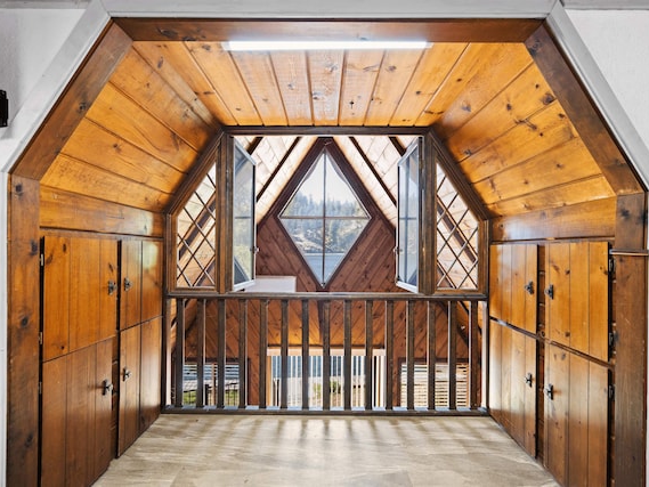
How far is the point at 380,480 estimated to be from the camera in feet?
7.34

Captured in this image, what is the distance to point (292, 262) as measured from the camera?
5.80 meters

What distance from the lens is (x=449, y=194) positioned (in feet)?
11.2

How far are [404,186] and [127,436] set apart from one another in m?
2.35

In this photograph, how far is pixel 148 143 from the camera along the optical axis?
232cm

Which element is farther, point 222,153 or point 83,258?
point 222,153

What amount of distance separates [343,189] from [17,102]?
447cm

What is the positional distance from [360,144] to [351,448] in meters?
3.13

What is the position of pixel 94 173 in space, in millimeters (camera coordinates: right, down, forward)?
(-962, -291, 2056)

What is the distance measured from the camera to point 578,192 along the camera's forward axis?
1984mm

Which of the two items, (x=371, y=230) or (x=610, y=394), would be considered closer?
(x=610, y=394)

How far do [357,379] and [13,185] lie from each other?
5869mm

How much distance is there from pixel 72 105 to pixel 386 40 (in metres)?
0.96

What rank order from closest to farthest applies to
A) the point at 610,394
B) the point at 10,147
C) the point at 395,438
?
the point at 10,147 < the point at 610,394 < the point at 395,438

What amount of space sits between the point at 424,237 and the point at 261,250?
302 cm

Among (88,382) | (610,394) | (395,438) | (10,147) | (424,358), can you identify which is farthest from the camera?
(424,358)

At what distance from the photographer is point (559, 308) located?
2167mm

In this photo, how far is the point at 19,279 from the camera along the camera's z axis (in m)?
1.51

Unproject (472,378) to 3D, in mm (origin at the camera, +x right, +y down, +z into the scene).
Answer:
(944, 857, 3130)

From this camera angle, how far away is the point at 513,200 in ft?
8.58

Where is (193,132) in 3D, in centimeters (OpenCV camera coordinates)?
(-73, -61, 273)

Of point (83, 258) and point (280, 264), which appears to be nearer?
point (83, 258)

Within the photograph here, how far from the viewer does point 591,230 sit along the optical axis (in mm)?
1932
